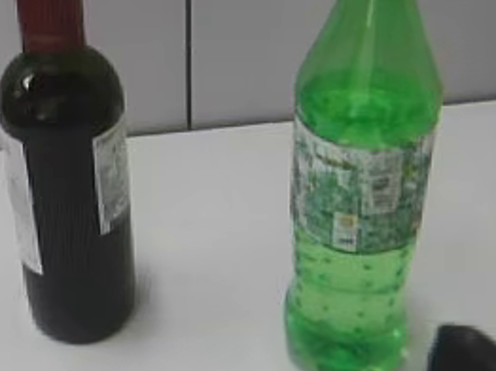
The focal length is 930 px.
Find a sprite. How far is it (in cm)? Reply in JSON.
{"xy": [360, 165], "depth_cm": 36.3}
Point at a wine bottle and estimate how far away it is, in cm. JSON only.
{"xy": [63, 165], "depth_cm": 41.6}
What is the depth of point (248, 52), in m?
0.61
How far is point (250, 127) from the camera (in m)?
0.63
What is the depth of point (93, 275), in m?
0.46
